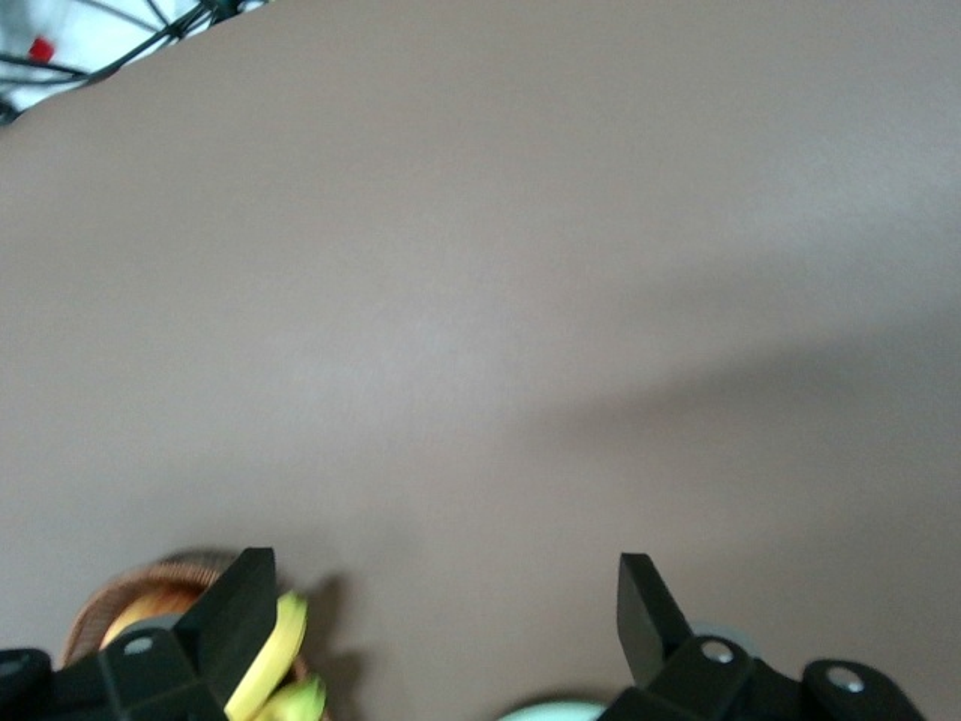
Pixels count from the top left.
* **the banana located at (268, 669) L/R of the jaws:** left
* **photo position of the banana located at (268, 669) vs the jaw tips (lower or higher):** lower
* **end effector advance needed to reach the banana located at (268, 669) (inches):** 8.0
